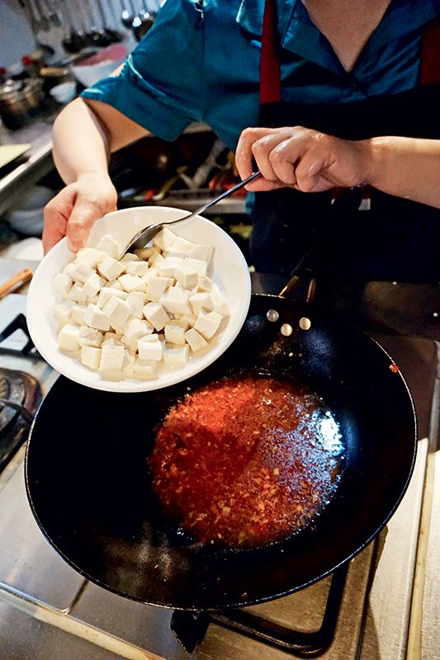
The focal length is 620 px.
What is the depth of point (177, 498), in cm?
52.9
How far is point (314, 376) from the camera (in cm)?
59.1
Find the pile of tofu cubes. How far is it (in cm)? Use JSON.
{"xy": [139, 306], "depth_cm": 54.8}
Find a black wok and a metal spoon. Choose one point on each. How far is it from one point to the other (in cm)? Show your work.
Black wok: pixel (161, 553), depth ≈ 49.0 cm
Metal spoon: pixel (160, 225), depth ≈ 58.8 cm
Gap in the image plane ≈ 27.4 cm
Depth gap = 58.8 − 49.0 = 9.8 cm
Total distance = √(gap in the image plane² + depth gap²) = √(27.4² + 9.8²) = 29.1 cm
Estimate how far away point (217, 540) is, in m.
0.50
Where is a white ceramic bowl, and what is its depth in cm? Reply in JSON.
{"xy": [124, 231], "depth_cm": 60.0}
